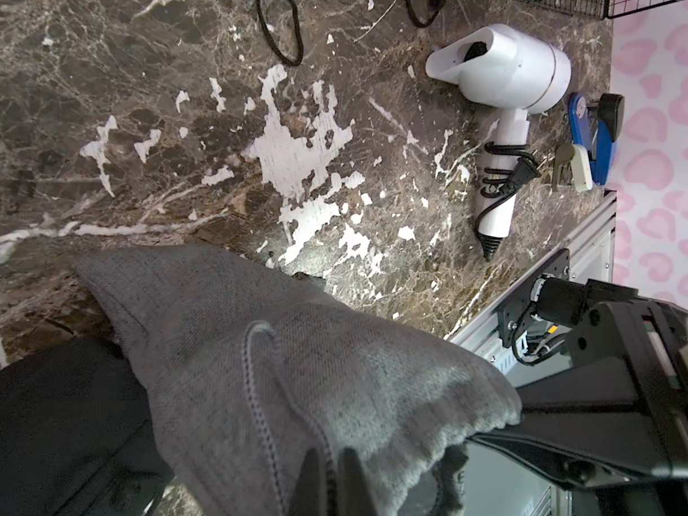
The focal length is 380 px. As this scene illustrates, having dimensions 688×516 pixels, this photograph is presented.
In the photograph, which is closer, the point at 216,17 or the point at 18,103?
the point at 18,103

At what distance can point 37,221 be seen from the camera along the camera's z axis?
0.205 m

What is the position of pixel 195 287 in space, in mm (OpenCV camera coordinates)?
(-76, 14, 192)

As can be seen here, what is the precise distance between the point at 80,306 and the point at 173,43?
6.37 inches

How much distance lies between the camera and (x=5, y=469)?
0.157 m

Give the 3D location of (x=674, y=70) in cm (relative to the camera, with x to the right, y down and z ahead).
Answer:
(53.4, -28.5, 63.1)

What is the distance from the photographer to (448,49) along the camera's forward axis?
1.139 feet

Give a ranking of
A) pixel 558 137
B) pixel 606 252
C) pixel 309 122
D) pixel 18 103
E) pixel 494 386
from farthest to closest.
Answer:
1. pixel 606 252
2. pixel 558 137
3. pixel 309 122
4. pixel 18 103
5. pixel 494 386

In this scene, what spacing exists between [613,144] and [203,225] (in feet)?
1.986

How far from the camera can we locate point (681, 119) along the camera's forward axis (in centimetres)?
64.9

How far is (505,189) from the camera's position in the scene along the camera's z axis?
0.416 meters

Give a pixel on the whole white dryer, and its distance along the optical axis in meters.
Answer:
(510, 68), 0.347 meters

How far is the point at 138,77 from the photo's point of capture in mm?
221

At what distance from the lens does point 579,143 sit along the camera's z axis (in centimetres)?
55.9

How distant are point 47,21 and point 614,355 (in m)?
0.323

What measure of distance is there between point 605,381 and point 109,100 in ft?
0.946

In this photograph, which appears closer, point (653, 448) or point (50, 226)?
point (653, 448)

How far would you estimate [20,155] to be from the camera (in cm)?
19.4
